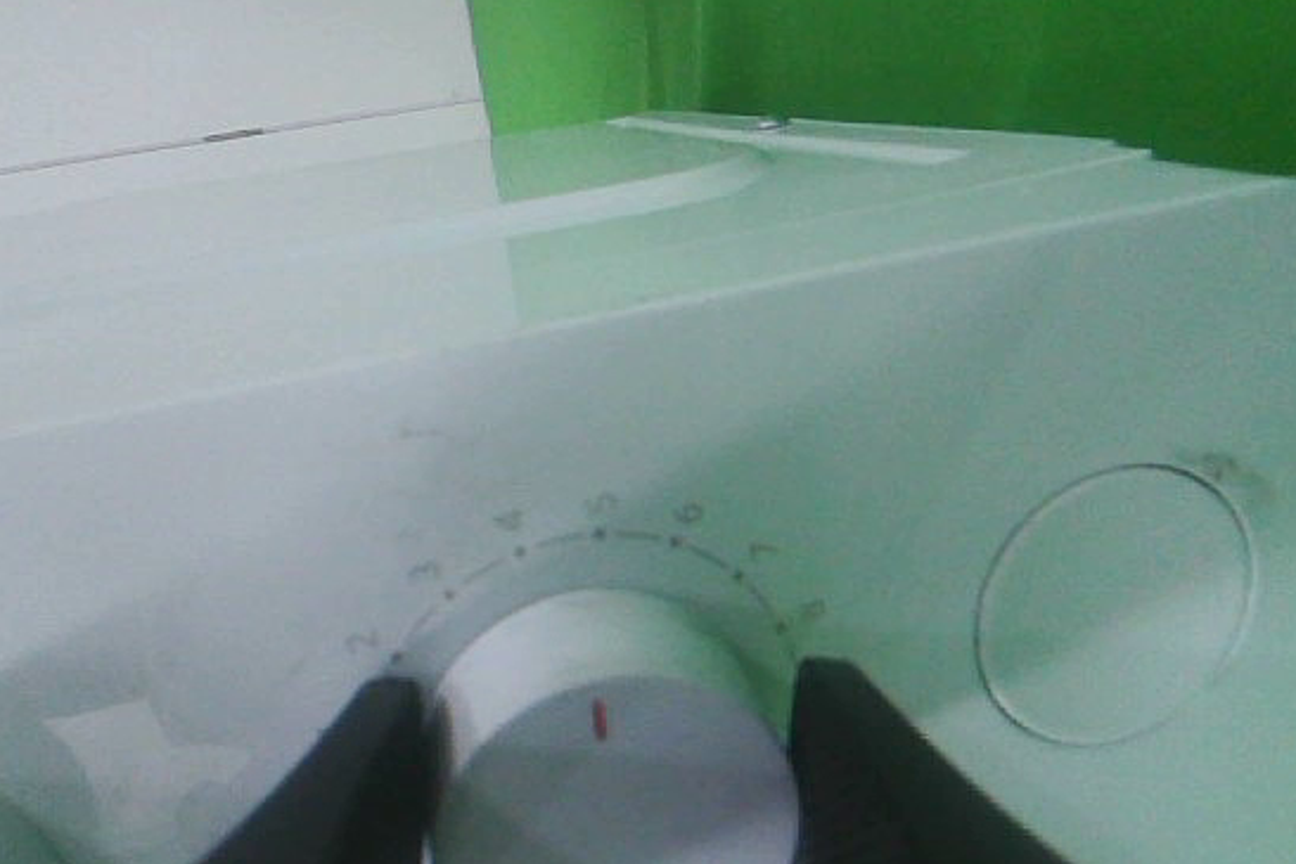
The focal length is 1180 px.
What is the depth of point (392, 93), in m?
0.736
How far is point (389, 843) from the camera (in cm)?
9.5
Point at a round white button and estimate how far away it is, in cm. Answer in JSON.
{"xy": [1117, 600], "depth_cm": 13.5}
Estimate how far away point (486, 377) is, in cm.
10.9
